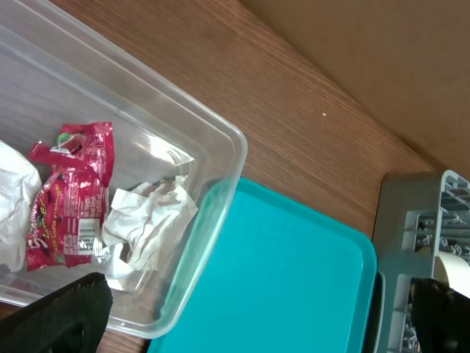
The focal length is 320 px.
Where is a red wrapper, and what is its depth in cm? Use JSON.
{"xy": [69, 212], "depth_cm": 28.4}
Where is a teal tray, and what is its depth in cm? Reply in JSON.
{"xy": [279, 300], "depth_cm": 41.1}
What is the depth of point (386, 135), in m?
0.570
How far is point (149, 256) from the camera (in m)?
0.304
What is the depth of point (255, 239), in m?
0.404
